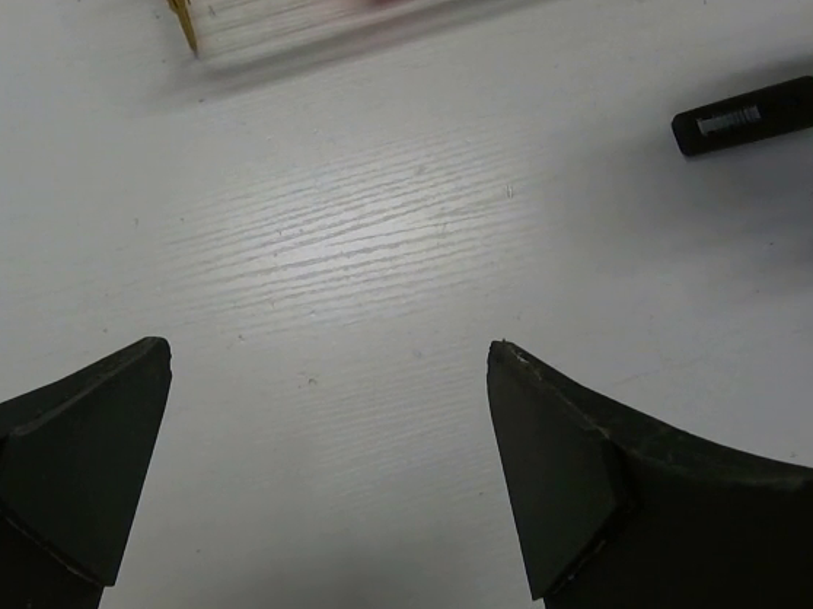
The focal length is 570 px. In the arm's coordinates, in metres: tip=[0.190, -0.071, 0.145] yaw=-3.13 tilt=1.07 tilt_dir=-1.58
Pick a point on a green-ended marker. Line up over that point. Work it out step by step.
Green-ended marker: at (783, 108)
Where the gripper would land: (327, 372)
Error right in the picture: about 0.236 m
Error up in the picture: about 0.137 m
Picture right, in the arm's axes = (cos(yaw), sin(yaw)) = (cos(-3.13), sin(-3.13)) = (-1.000, -0.012)
Picture up, in the arm's axes = (-sin(yaw), cos(yaw)) = (0.012, -1.000)
Move = error right * picture right + error up * picture up = 0.236 * (-1.000, -0.012) + 0.137 * (0.012, -1.000) = (-0.234, -0.140) m
Goal = tip + move = (0.190, -0.071) + (-0.234, -0.140) = (-0.044, -0.211) m
Length of the move = sqrt((-0.234)^2 + (-0.140)^2) = 0.273 m
Lined up to begin with (within 0.02 m)? 0.273 >= 0.02, so no
